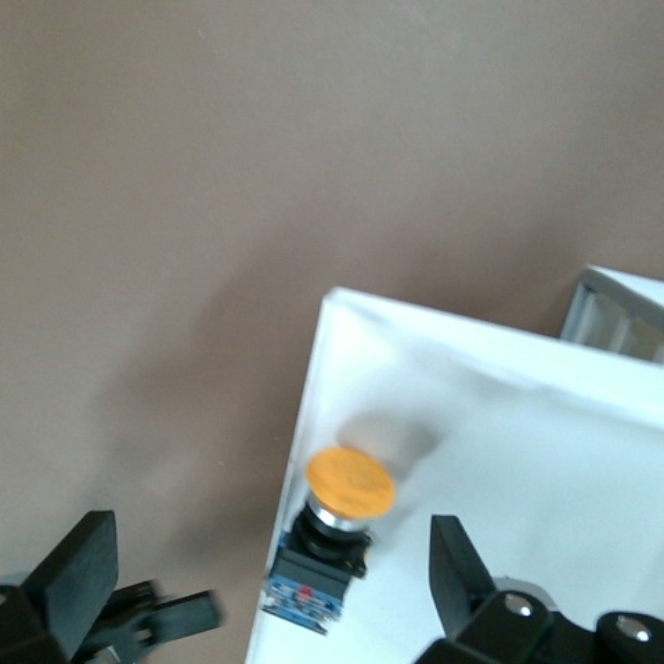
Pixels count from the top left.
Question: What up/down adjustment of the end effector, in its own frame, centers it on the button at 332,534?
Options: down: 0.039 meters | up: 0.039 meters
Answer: down: 0.039 meters

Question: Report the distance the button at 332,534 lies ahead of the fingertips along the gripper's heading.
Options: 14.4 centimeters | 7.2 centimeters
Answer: 7.2 centimeters

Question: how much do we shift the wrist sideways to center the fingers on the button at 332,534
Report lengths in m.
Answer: Right: 0.020 meters.

